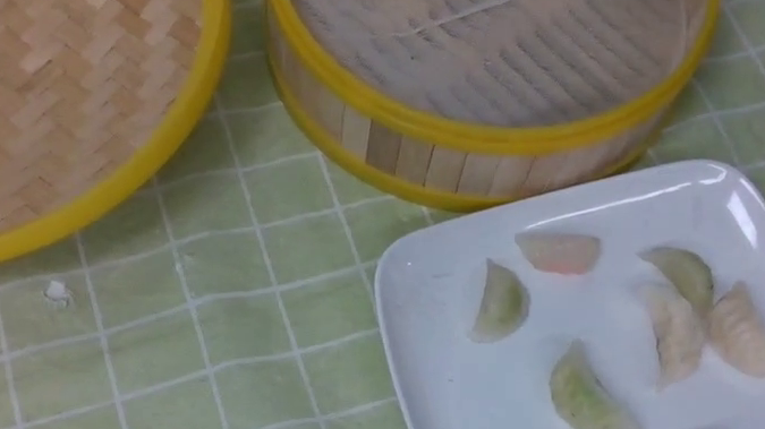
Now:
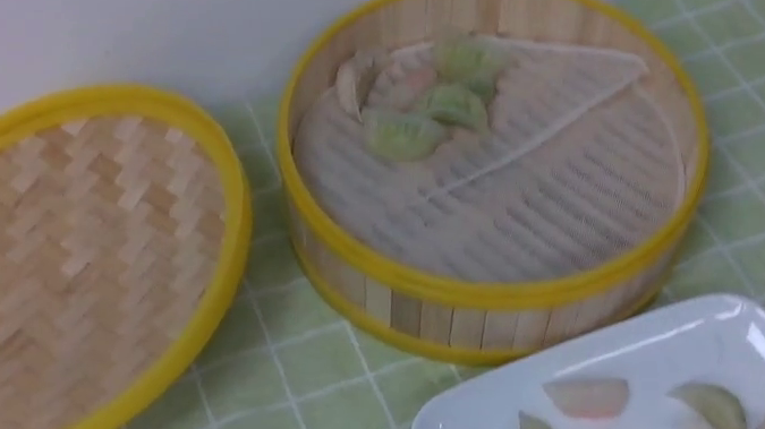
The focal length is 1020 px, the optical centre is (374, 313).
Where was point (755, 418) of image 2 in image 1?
[723, 286]
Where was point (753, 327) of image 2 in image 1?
[734, 196]
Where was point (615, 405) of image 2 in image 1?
[585, 262]
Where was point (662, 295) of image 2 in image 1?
[646, 156]
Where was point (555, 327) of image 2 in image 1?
[535, 176]
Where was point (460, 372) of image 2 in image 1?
[432, 214]
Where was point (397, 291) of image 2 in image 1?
[377, 123]
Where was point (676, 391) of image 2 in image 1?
[647, 253]
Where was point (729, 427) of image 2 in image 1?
[695, 293]
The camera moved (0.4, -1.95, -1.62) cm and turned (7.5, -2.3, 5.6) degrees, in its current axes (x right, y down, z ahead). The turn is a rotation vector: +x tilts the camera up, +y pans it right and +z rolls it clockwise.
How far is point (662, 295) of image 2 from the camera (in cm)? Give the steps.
Same point in image 1: (646, 156)
Lens distortion: small
With the camera's turn undone = (646, 156) rotated by (-7.5, 2.3, -5.6) degrees = (676, 262)
Parallax in y = 262 - 295 = -33 px
Pixels from centre = 262 - 313 = -51 px
Depth = (focal length * move down - pixels from centre * move ahead) / parallax = (1020 * (-1.95) - (-51) * (-1.62)) / (-33) = (-1989 - 82.62) / (-33) = -2071.62 / (-33) = 62.8 cm
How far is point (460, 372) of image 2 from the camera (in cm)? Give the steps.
Same point in image 1: (432, 214)
Lens distortion: small
With the camera's turn undone = (432, 214) rotated by (-7.5, 2.3, -5.6) degrees = (469, 340)
Parallax in y = 340 - 372 = -32 px
Pixels from centre = 340 - 313 = 27 px
Depth = (focal length * move down - pixels from centre * move ahead) / parallax = (1020 * (-1.95) - 27 * (-1.62)) / (-32) = (-1989 - (-43.74)) / (-32) = -1945.26 / (-32) = 60.8 cm
